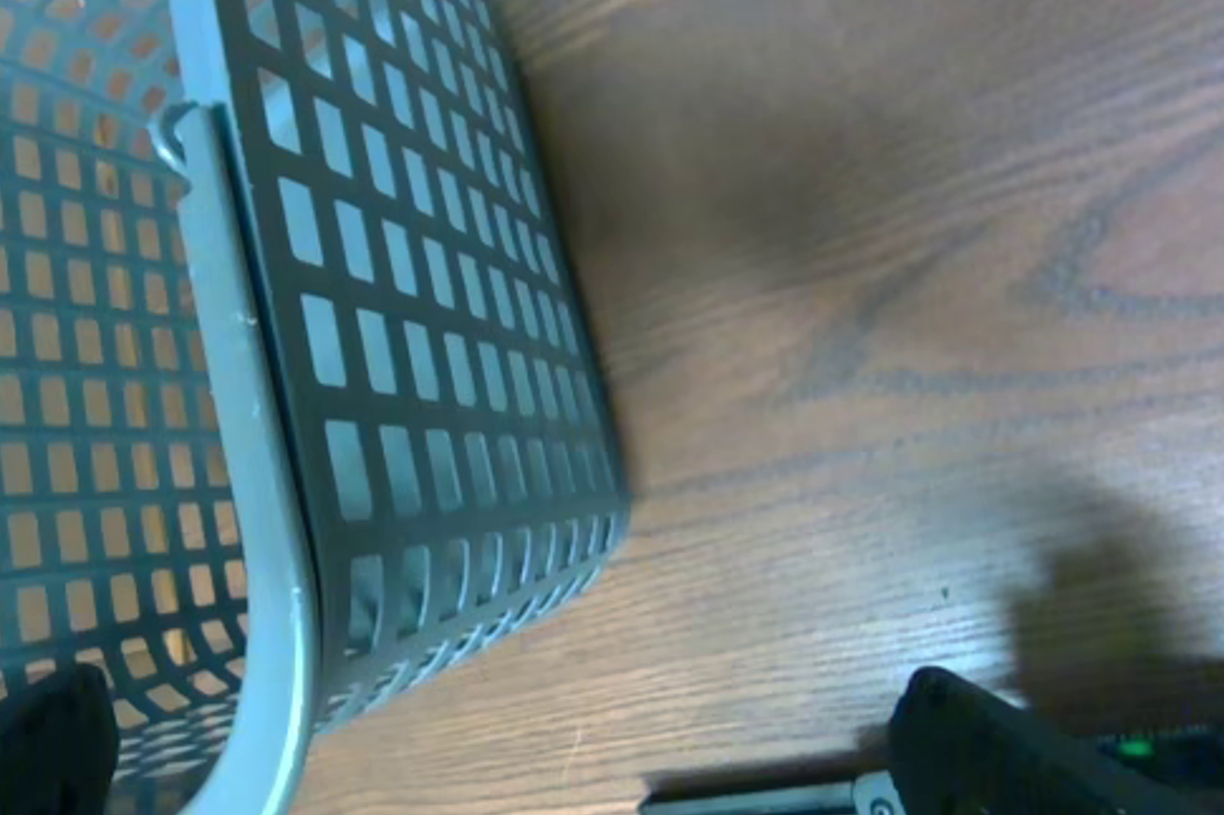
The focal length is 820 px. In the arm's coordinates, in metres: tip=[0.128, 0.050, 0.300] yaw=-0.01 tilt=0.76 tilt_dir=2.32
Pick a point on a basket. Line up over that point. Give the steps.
Basket: at (200, 447)
Spot straight below the gripper: (884, 546)
Error right in the image ≈ -0.304 m
Error up in the image ≈ 0.042 m
Image right, in the arm's axes = (cos(yaw), sin(yaw)) = (cos(-0.01), sin(-0.01)) = (1.000, -0.010)
Image up, in the arm's axes = (-sin(yaw), cos(yaw)) = (0.010, 1.000)
Move = error right · image right + error up · image up = -0.304 · (1.000, -0.010) + 0.042 · (0.010, 1.000) = (-0.304, 0.045) m
Goal = tip + move = (0.128, 0.050) + (-0.304, 0.045) = (-0.176, 0.095) m
Length of the move = √((-0.304)² + 0.045²) = 0.307 m
Lined up before the move (within 0.02 m)? 0.307 ≥ 0.02, so no
